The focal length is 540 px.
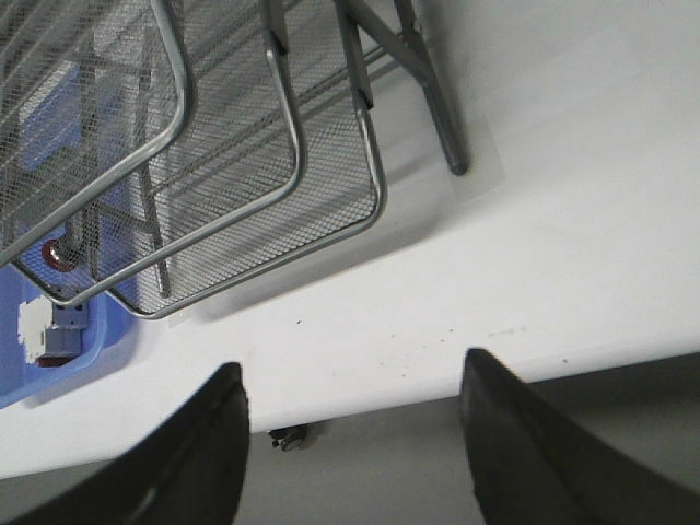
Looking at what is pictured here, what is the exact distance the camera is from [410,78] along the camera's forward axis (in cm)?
34.0

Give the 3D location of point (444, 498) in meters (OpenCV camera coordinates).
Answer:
(0.204, 0.516, 1.129)

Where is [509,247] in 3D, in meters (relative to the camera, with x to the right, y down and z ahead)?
(0.085, -0.001, 0.284)

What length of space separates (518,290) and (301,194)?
0.553 ft

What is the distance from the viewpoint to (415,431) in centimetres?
119.6

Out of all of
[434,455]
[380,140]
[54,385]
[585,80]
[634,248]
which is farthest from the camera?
[434,455]

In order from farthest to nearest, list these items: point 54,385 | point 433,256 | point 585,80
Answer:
point 54,385, point 433,256, point 585,80

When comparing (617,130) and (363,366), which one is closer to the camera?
(617,130)

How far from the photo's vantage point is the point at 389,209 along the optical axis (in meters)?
0.337

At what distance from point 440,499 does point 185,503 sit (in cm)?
118.6

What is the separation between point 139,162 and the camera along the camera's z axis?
0.710ft

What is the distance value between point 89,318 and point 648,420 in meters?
0.854

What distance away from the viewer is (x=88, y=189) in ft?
0.786

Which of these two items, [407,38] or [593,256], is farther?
[407,38]

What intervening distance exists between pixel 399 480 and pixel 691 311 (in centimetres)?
109.0

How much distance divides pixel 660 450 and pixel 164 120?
3.136 feet

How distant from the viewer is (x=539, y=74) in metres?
0.288

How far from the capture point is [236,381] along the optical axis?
0.334 feet

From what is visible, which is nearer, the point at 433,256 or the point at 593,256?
the point at 593,256

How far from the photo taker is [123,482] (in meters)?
0.070

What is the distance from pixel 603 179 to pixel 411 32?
5.60 inches

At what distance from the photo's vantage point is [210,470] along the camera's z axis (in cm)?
8.6

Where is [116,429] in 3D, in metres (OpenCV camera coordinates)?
(-0.208, 0.162, 0.492)
